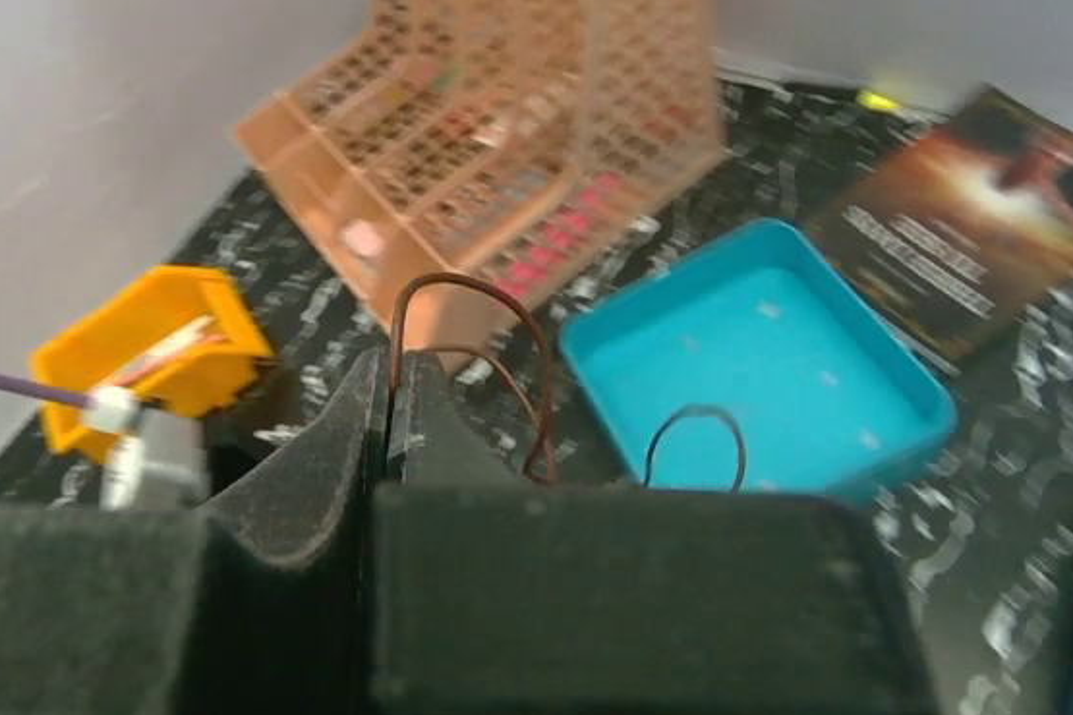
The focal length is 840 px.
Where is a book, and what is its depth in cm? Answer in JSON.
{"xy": [994, 209], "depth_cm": 59.5}
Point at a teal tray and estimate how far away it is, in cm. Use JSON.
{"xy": [749, 335], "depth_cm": 60.9}
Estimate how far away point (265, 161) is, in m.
0.809
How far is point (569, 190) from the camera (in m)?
0.632
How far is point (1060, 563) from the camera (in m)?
0.469
